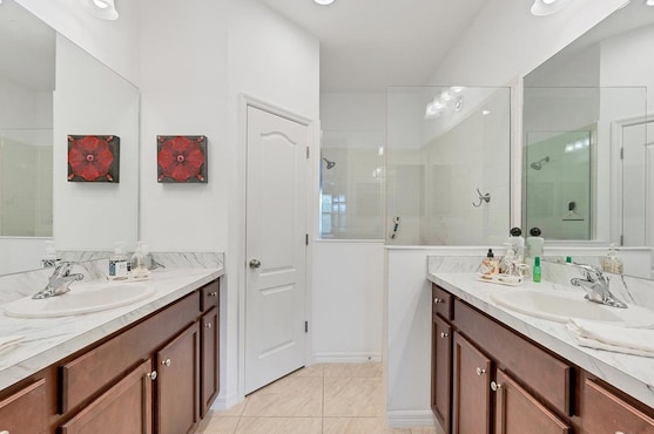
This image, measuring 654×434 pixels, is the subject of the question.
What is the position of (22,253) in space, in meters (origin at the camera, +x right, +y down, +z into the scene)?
(-1.24, 0.15, 1.27)

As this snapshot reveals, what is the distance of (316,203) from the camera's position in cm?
261

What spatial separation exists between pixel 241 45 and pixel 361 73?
1485 millimetres

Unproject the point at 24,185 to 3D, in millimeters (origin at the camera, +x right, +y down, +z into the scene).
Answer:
(-1234, -125, 1270)

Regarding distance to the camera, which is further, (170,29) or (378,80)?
(378,80)

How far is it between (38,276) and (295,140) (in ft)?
5.71

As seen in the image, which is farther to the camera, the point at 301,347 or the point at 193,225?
the point at 301,347

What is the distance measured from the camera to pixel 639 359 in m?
0.69

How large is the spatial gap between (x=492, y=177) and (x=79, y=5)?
257cm

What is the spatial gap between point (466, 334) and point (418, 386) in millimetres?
656

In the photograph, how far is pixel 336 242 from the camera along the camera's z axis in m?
2.66

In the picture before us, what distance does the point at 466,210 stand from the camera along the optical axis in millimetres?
2210

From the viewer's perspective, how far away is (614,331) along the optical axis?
787 mm

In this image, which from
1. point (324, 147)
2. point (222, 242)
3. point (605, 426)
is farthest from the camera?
point (324, 147)

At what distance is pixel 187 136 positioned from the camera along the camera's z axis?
2.01 meters

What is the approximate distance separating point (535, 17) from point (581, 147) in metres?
0.81

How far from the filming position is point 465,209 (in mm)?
2220

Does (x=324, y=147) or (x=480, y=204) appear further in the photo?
(x=324, y=147)

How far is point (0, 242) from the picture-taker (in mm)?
1167

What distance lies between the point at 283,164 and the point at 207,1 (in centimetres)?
114

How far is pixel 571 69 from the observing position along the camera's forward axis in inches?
58.8

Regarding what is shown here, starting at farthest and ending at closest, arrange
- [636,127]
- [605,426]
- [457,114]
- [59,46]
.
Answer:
[457,114] → [59,46] → [636,127] → [605,426]

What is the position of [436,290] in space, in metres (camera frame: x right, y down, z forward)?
(0.63, 0.43, 1.78)
